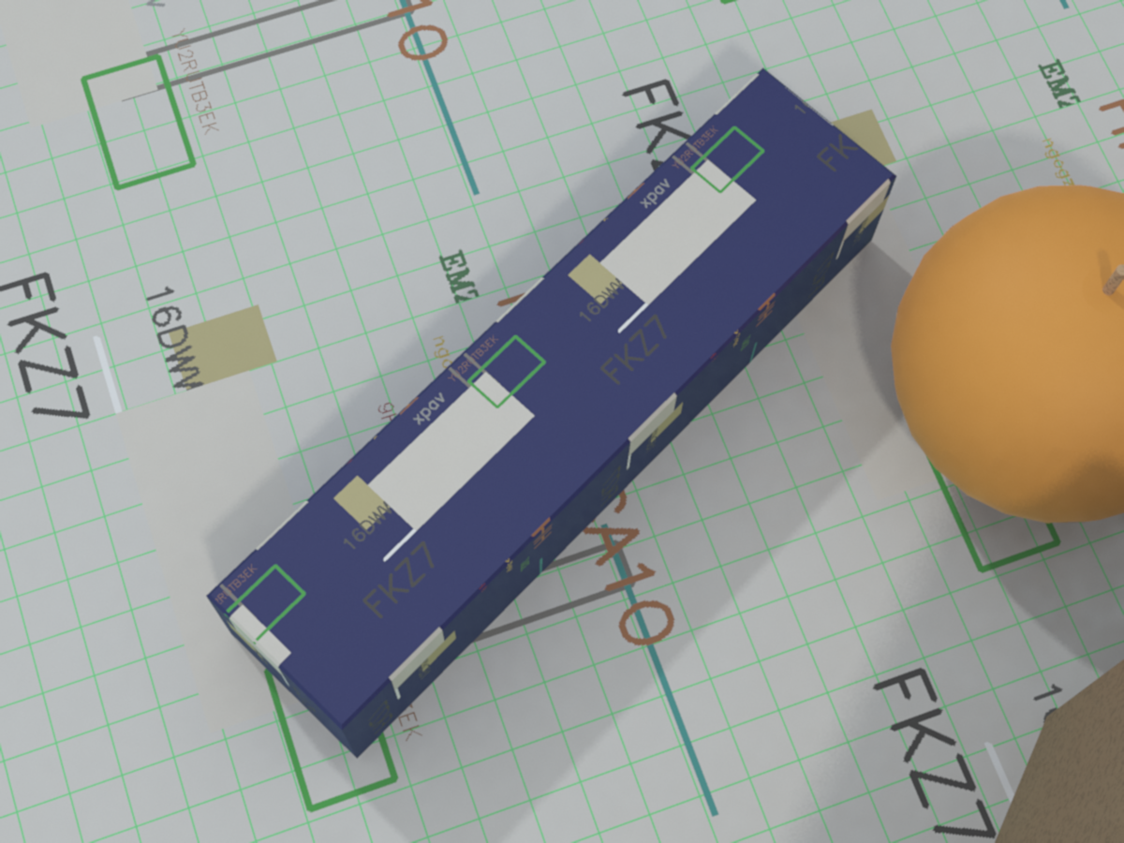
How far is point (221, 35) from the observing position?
0.494 metres

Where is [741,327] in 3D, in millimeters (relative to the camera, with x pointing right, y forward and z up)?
(42, 427, 22)

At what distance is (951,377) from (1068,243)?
38 mm

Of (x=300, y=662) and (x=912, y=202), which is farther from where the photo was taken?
(x=912, y=202)

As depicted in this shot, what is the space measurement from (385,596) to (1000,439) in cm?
13.8

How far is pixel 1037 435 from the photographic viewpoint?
39.4 cm

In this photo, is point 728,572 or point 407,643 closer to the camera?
point 407,643

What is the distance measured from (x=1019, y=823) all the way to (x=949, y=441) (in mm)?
85

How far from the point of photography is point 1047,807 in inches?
15.00

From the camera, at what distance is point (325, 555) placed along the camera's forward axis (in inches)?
15.99

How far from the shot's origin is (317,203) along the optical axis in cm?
47.7

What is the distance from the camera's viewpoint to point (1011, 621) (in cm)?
44.1

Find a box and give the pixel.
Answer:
(553, 411)

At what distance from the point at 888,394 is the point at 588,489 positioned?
9.0 centimetres

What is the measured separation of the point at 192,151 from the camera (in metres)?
0.481

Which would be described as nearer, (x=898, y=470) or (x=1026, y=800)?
(x=1026, y=800)

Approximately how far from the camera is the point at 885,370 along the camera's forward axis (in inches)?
18.21

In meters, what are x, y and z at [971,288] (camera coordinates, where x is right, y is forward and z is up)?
(0.089, 0.401, 0.029)
